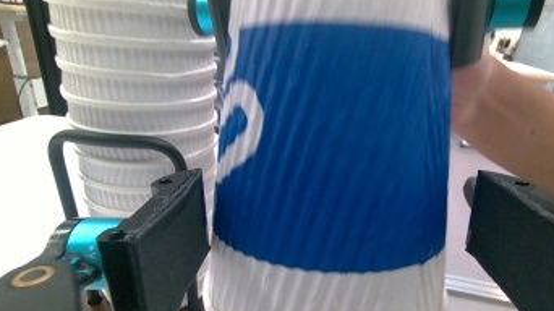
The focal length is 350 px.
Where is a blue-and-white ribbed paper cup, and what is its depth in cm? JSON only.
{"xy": [328, 193], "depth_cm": 7.5}
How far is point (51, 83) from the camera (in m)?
1.172
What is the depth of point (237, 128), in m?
0.081
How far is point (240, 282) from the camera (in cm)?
8.5
